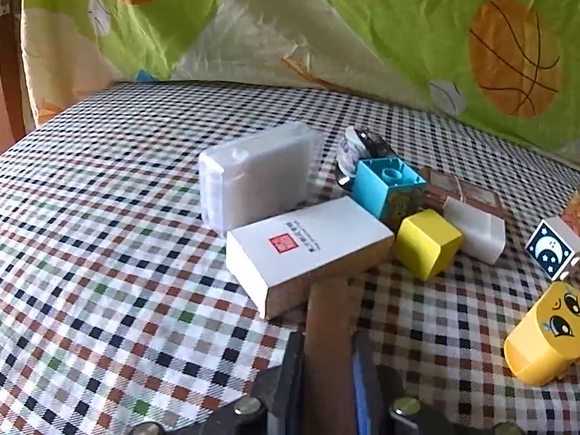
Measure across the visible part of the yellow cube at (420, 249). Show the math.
Physical size ≈ 3.7 cm
Edge pixels: (406, 267), (445, 219)
Size in pixels = √((445 − 406)² + (267 − 219)²) = 62 px
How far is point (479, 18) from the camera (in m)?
0.288
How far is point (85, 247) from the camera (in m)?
0.164
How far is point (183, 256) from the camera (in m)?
0.174
